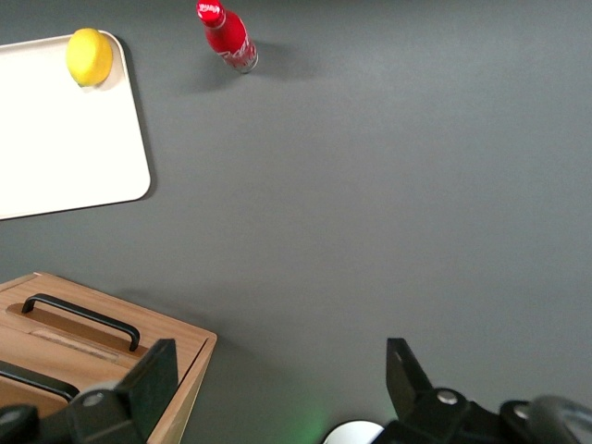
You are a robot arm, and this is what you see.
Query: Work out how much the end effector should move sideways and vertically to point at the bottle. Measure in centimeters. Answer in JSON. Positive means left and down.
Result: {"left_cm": 7.9, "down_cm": -24.3}
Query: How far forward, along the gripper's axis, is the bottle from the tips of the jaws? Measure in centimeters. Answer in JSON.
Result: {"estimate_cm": 29.2}
